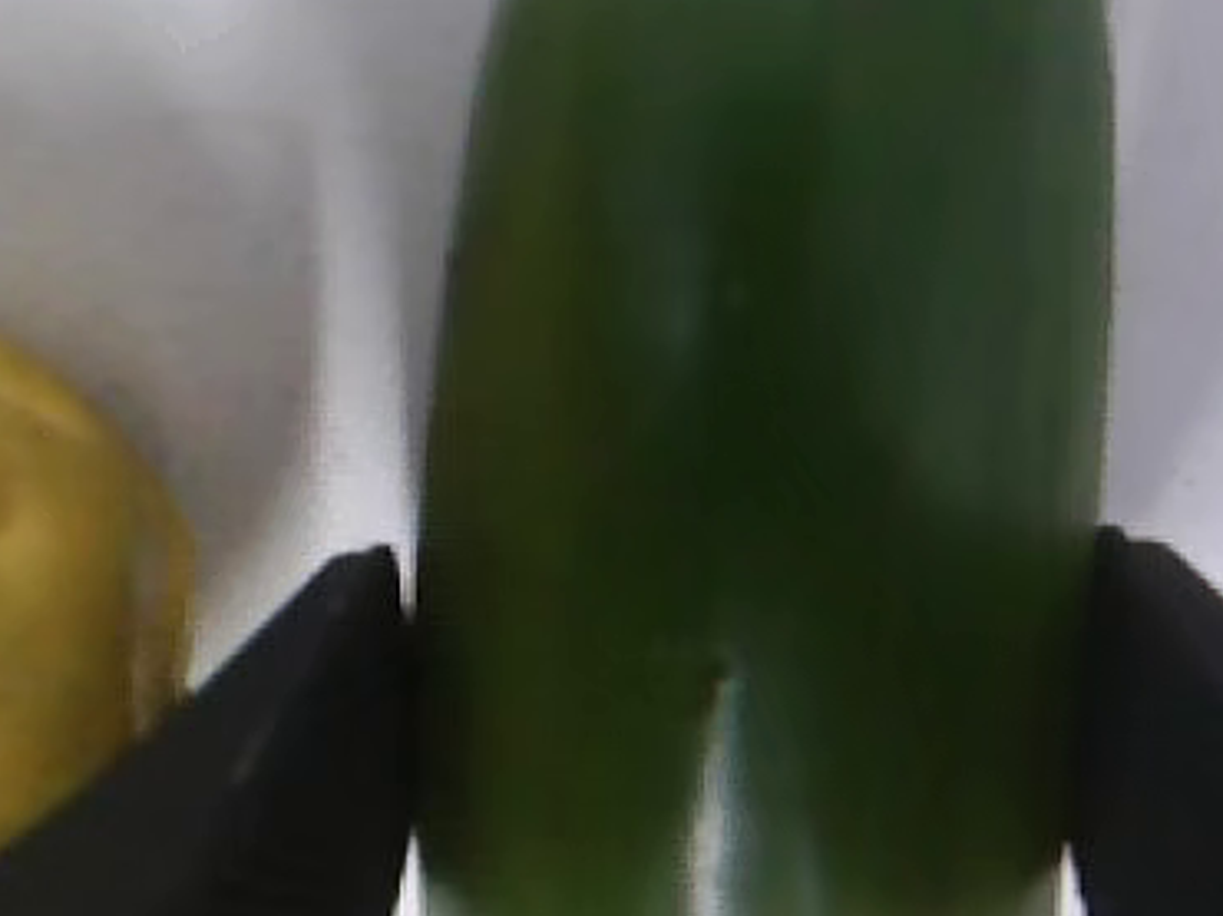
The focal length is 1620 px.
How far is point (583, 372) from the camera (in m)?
0.095
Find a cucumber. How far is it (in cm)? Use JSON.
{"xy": [768, 411], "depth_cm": 9.2}
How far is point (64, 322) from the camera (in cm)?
13.0
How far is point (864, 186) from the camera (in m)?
0.092
